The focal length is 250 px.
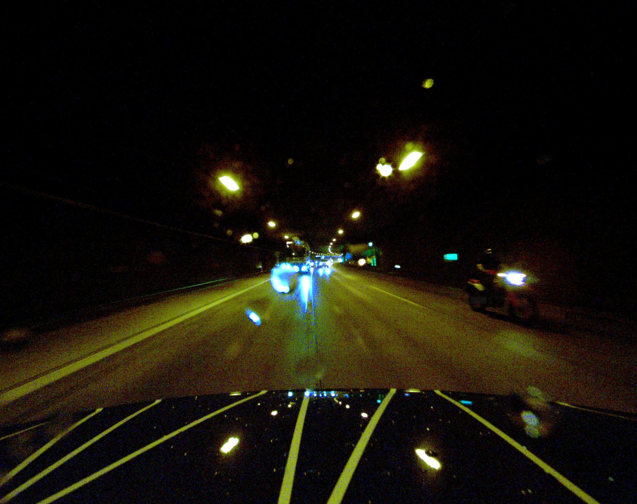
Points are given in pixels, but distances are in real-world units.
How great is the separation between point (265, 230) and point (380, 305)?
60.8 ft

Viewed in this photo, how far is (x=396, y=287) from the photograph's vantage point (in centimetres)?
1527

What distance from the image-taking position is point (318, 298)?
11.0 metres

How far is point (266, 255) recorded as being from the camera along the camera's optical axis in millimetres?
40466

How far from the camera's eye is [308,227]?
982 inches

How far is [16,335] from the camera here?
5.48 m

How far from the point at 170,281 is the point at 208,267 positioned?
196 inches

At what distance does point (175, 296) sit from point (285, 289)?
18.9 ft

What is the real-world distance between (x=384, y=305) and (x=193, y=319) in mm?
6470

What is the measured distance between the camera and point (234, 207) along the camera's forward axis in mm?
14287

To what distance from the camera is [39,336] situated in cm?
561

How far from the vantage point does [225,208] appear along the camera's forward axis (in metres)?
14.2

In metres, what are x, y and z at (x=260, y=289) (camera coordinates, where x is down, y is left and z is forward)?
(2.28, 3.57, 15.00)

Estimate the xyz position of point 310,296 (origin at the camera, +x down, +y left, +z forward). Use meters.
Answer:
(2.11, 0.39, 11.75)

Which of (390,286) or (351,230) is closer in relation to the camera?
(390,286)

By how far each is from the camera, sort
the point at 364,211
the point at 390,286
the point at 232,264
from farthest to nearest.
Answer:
the point at 232,264
the point at 364,211
the point at 390,286

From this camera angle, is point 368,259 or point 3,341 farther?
point 368,259

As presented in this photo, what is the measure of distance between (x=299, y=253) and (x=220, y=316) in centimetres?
2427

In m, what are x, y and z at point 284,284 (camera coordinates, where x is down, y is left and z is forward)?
(2.32, 2.44, 17.50)

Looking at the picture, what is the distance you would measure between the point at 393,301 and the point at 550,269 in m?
5.49

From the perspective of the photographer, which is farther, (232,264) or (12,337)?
(232,264)

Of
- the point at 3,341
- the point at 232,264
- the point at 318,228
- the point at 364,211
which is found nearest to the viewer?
the point at 3,341

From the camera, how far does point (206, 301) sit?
1078 centimetres
